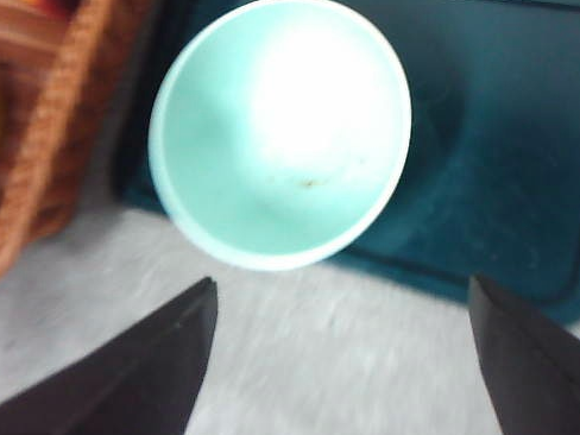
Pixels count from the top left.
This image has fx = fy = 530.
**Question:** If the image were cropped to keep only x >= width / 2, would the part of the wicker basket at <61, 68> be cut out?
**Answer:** yes

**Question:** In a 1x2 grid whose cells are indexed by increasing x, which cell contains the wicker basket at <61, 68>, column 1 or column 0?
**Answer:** column 0

